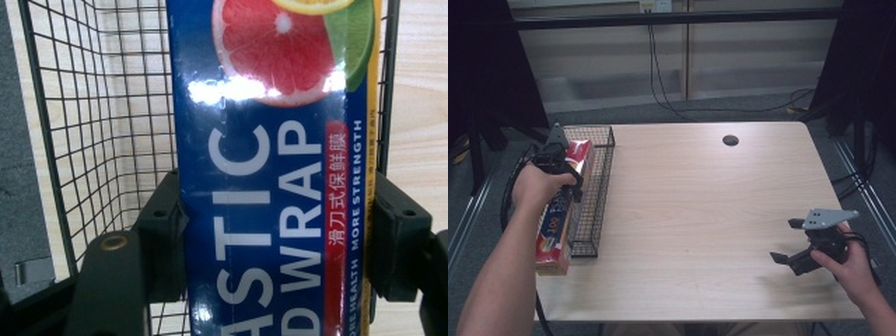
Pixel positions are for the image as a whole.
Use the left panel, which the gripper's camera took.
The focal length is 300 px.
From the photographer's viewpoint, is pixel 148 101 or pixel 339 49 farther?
pixel 148 101

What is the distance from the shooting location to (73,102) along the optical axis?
0.670 feet

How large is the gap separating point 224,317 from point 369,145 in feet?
0.184

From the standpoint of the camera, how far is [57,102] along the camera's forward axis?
205mm

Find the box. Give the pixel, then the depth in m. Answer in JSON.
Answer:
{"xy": [273, 169], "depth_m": 0.071}

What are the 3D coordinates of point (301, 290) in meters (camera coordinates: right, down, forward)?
(0.020, 0.031, 0.075)

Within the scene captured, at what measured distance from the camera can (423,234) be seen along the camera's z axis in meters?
0.068

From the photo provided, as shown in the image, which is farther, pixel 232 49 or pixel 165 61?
pixel 165 61

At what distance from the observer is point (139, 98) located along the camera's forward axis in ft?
0.668

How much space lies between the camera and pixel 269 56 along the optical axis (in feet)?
0.221

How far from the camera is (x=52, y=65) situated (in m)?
0.199

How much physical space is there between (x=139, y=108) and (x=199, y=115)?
14.4 cm

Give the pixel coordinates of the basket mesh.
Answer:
(107, 127)

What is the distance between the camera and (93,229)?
8.66 inches

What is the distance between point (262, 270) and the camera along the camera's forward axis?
75mm

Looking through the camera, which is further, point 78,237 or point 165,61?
point 78,237

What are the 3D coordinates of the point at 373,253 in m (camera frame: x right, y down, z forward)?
(0.039, 0.022, 0.077)

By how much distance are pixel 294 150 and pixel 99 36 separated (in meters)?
0.173

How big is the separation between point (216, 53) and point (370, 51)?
1.37 inches
